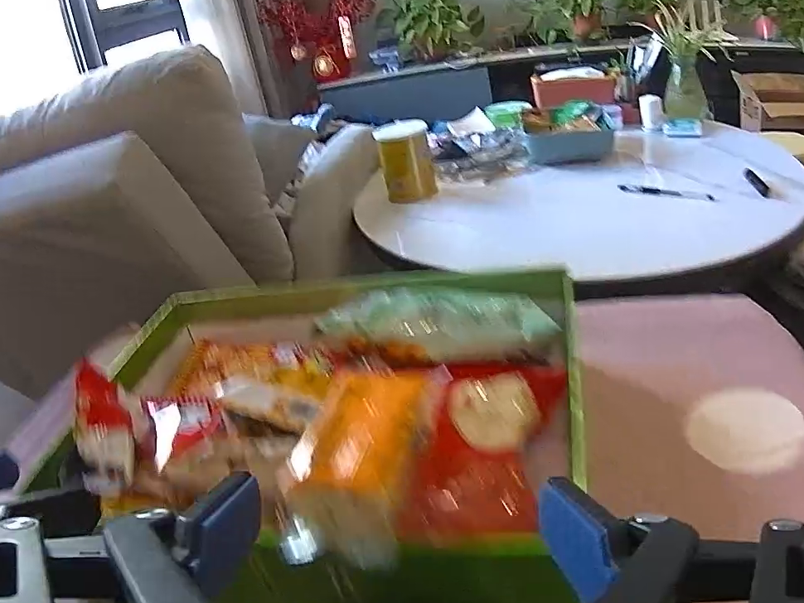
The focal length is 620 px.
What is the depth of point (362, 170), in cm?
107.7
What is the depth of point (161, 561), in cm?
7.8
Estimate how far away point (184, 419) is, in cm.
32.9
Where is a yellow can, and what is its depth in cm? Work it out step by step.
Location: (404, 147)
Edge pixels: (398, 122), (416, 201)
Apparent size = sqrt((416 - 398)^2 + (201 - 122)^2) = 81 px
Actual size: about 13.3 cm
Depth = focal length * actual size / apparent size = 620 * 13.3 / 81 = 101.8 cm
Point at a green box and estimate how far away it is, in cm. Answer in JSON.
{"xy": [501, 585], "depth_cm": 21.1}
